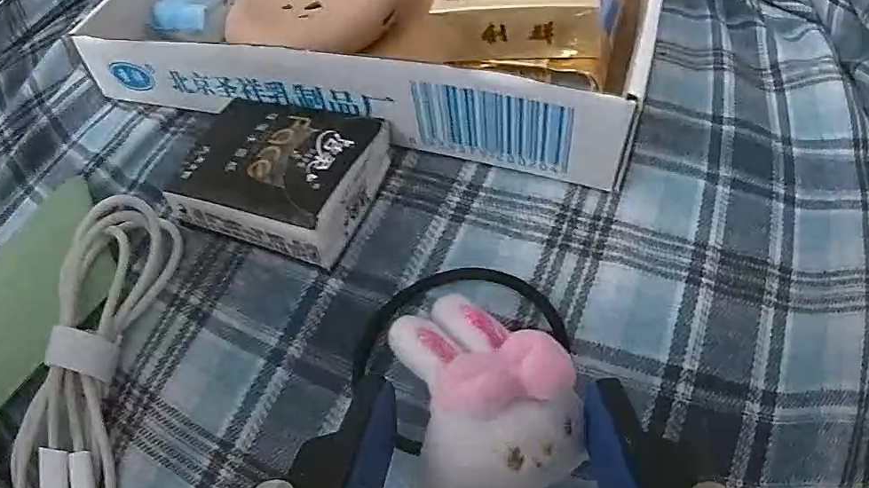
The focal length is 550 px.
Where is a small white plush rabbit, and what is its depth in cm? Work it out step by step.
Location: (508, 413)
Edge pixels: (429, 415), (574, 385)
Apparent size = sqrt((574 - 429)^2 + (415 - 385)^2) = 148 px
Physical size: about 3.1 cm
Depth = focal length * physical size / apparent size = 550 * 3.1 / 148 = 11.5 cm
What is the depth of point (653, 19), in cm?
15.7
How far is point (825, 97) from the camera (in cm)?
18.2
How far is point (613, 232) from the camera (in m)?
0.16
